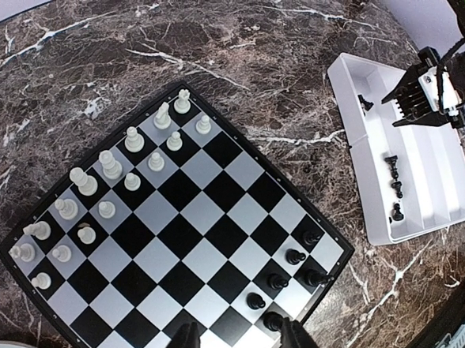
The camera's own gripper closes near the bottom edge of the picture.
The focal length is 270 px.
Hey, is the white tray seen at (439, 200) within 0.9m of your fingertips right now? yes
Find the left/right offset of the black pawn seen at (294, 256) relative to the tips of the gripper. Give it in m. 0.056m right or so.
Compute the distance between the fingertips and the board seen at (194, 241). Give it in m. The fingertips are 0.164m from the board.
